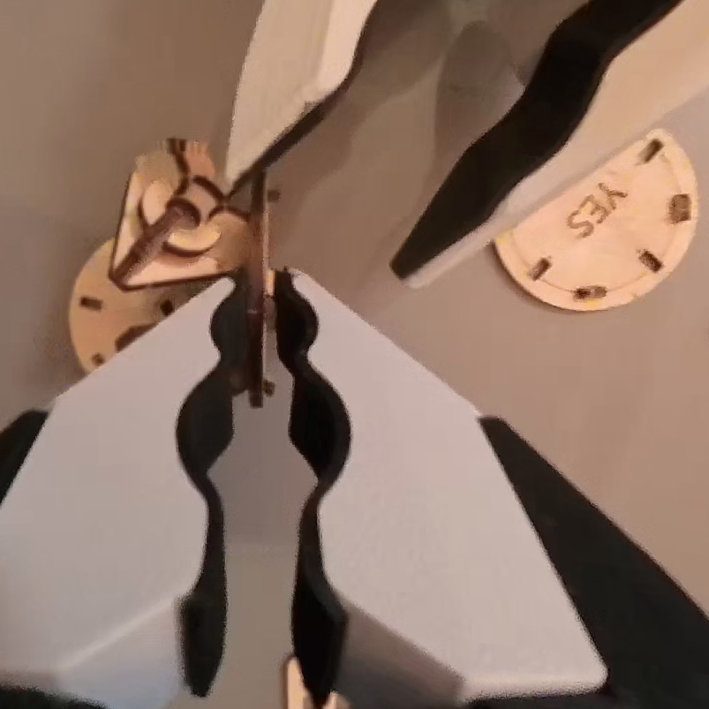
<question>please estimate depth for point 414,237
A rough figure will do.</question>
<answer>14 cm</answer>
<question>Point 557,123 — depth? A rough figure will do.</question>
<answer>12 cm</answer>
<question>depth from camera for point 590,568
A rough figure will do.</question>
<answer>8 cm</answer>
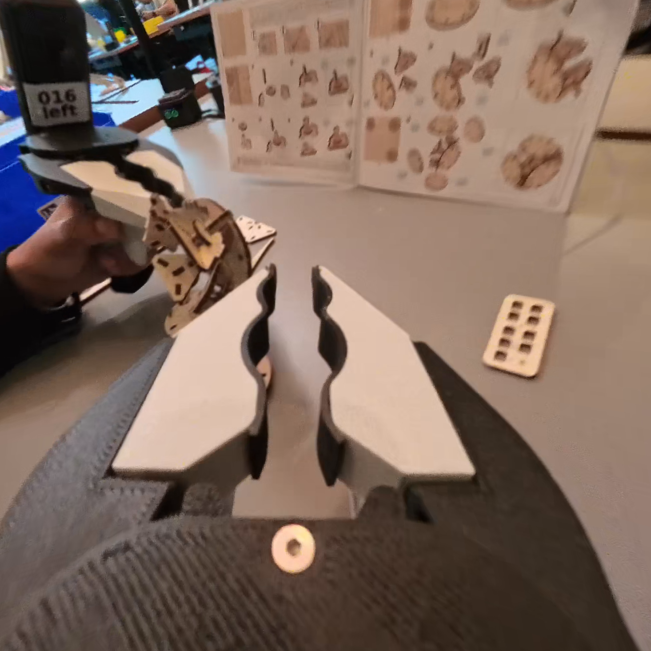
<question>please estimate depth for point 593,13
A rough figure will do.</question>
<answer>21 cm</answer>
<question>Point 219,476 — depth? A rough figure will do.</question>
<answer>7 cm</answer>
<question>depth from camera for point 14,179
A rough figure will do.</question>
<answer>42 cm</answer>
